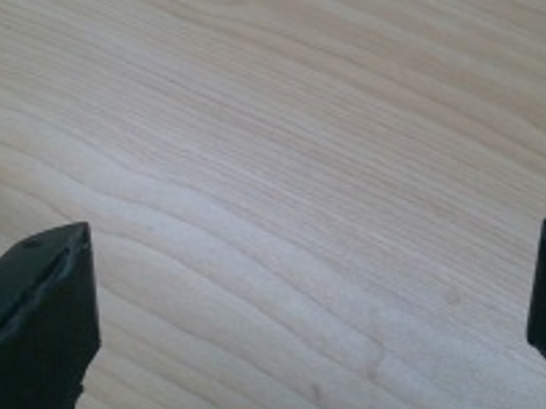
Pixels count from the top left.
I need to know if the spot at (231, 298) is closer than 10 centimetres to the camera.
No.
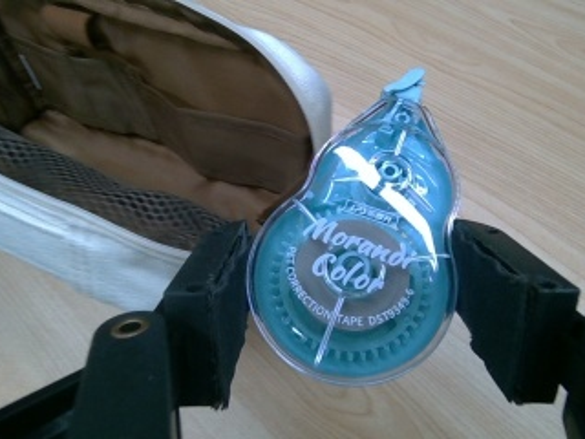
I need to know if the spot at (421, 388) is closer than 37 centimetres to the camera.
Yes.
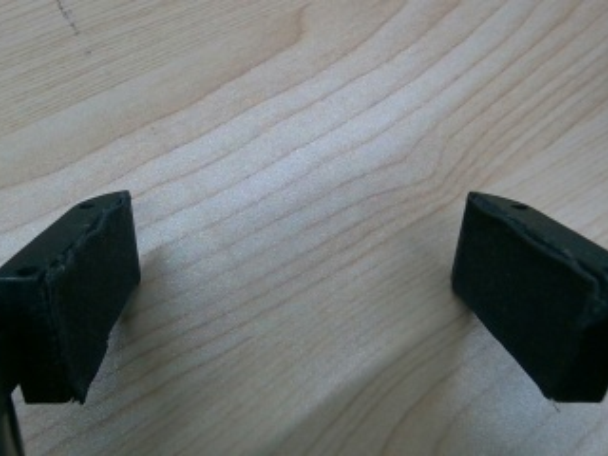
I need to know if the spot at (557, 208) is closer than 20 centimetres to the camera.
Yes.
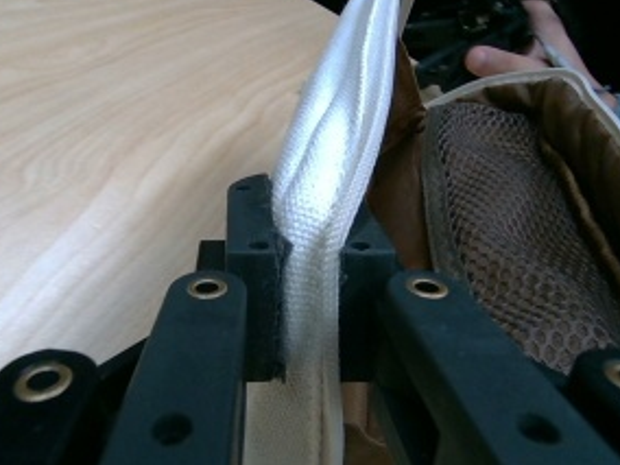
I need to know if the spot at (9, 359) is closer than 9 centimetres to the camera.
No.
